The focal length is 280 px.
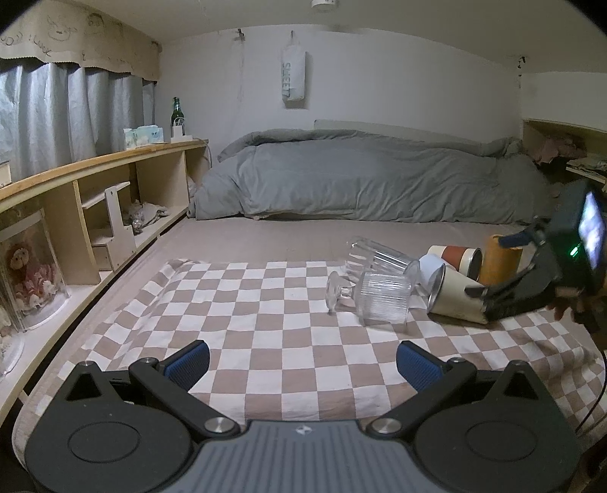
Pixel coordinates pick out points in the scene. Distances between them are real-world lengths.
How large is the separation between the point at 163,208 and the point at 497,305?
1.11 meters

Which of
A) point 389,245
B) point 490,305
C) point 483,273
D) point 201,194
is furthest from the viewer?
point 201,194

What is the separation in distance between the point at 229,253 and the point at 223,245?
68 millimetres

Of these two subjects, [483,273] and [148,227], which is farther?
[148,227]

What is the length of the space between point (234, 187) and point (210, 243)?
0.32 metres

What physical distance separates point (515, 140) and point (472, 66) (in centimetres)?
53.5

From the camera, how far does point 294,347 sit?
367 millimetres

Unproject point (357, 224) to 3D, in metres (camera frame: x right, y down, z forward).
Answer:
(0.214, -0.204, 1.086)

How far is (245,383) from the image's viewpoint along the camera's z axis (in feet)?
1.02

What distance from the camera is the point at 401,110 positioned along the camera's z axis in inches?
50.58

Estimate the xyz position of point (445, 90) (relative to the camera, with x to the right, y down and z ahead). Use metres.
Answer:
(0.814, -1.063, 1.213)

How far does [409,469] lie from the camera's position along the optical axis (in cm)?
4.5

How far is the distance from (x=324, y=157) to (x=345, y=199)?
233 mm

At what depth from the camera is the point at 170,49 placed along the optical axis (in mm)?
1051

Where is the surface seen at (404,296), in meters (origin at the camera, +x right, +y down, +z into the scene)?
(0.138, 0.027, 0.372)

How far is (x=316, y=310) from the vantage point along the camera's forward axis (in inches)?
17.38

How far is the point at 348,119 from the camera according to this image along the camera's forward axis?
4.297 feet

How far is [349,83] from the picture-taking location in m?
1.21

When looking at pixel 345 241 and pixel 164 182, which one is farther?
pixel 164 182

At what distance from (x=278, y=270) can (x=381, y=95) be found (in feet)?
4.14

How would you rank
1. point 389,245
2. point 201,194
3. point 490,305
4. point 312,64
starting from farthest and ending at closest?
1. point 312,64
2. point 201,194
3. point 389,245
4. point 490,305

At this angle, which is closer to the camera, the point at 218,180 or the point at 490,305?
the point at 490,305

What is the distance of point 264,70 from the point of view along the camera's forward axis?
116.3 centimetres
